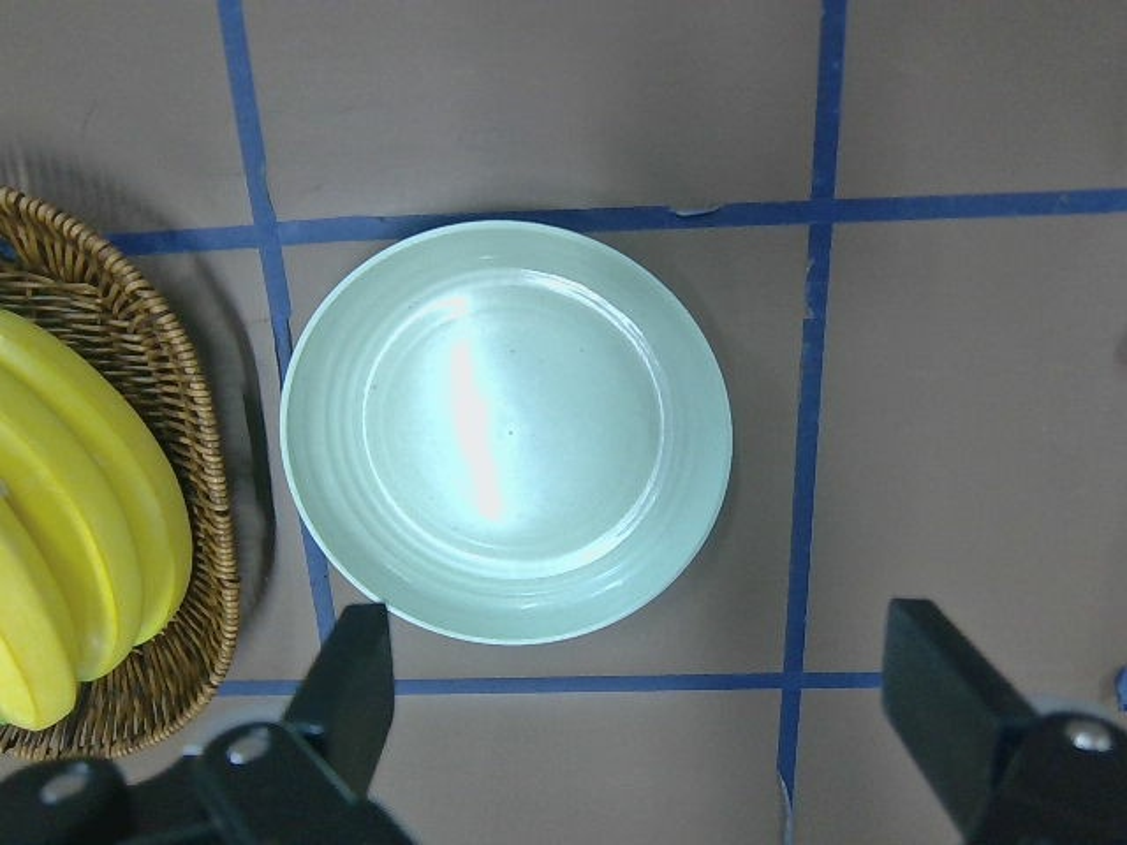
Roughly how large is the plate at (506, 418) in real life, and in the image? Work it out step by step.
Real size ≈ 19.7 cm
Edges: (280, 432), (731, 432)
Size in the image = 731 - 280 = 451 px
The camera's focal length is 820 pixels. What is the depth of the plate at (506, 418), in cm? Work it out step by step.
Depth = focal length * real size / size in the image = 820 * 19.7 / 451 = 35.8 cm
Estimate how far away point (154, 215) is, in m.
0.353
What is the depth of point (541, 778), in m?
0.451
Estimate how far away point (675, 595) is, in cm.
41.0
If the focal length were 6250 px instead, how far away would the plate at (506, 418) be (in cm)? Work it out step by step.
Depth = focal length * real size / size in the image = 6250 * 19.7 / 451 = 273.0 cm
